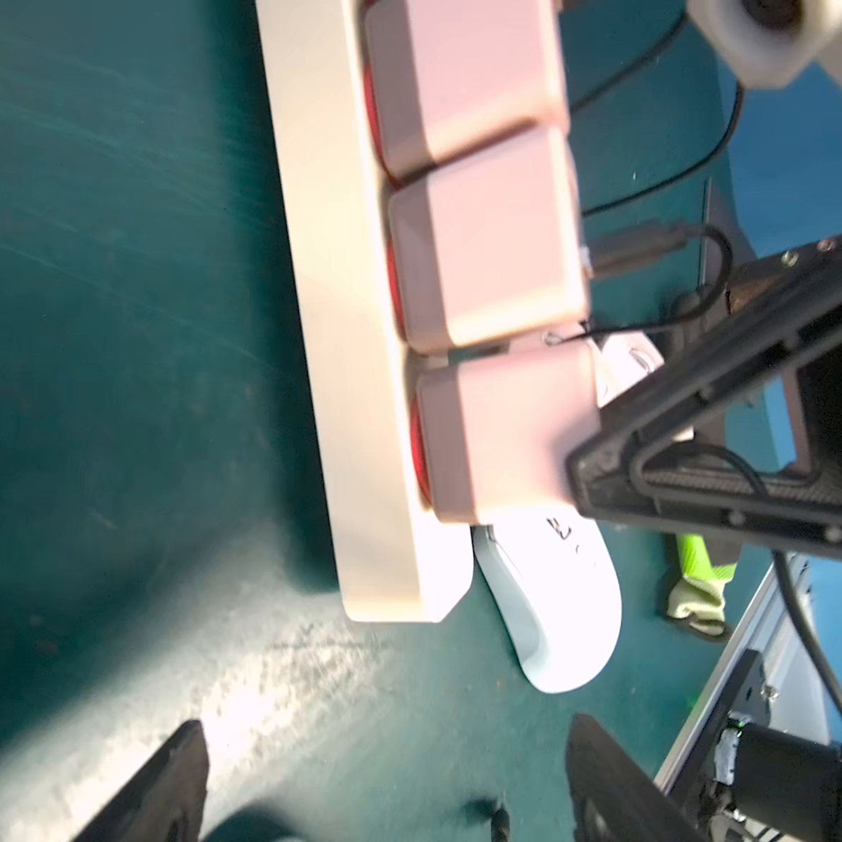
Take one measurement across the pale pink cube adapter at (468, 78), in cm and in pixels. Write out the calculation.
Real size ~ 4.4 cm
Opposite edges: (372, 91), (562, 67)
Apparent size = sqrt((562 - 372)**2 + (91 - 67)**2) = 192 px
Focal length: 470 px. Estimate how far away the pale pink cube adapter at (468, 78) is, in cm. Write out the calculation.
Depth = focal length * real size / apparent size = 470 * 4.4 / 192 = 10.8 cm
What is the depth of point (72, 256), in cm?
12.0
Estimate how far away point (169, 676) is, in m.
0.130
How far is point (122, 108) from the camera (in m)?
0.127
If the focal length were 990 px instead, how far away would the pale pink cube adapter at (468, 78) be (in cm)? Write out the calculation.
Depth = focal length * real size / apparent size = 990 * 4.4 / 192 = 22.7 cm
